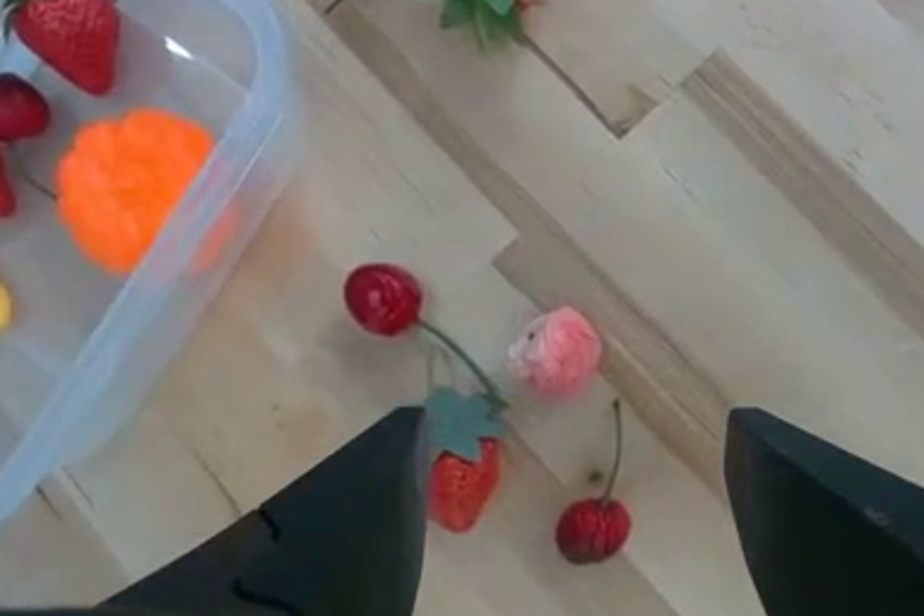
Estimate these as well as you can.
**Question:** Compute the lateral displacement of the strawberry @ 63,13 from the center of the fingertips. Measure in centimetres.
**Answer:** Left: 15.8 centimetres.

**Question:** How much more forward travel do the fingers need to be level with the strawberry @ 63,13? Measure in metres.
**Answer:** 0.170 metres.

